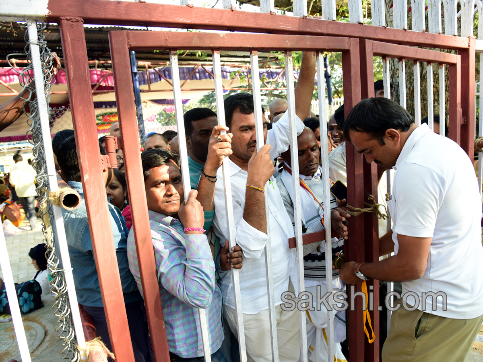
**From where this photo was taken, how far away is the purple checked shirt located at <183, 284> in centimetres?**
148

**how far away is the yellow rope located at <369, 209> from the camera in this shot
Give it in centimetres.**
183

